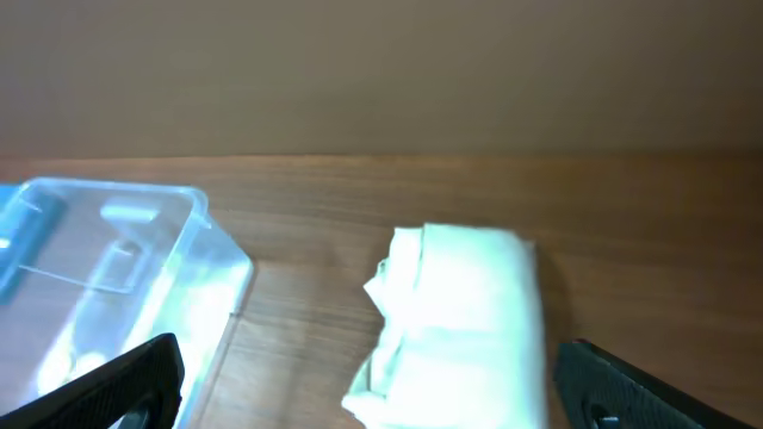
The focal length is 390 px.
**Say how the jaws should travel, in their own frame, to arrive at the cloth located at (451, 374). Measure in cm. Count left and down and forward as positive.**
-5.5, 16.6, 14.7

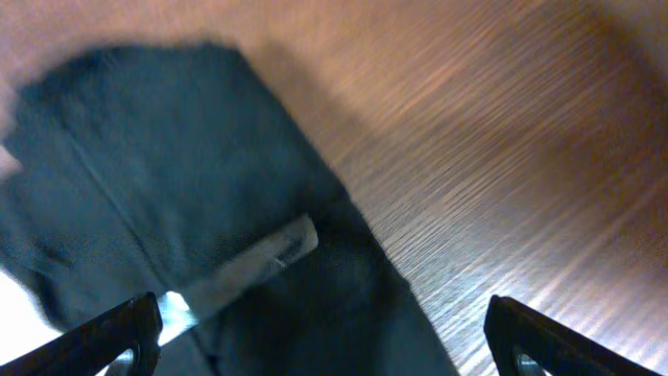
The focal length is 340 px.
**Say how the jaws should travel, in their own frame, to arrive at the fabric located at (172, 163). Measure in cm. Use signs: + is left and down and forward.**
7.8, -1.3, 8.3

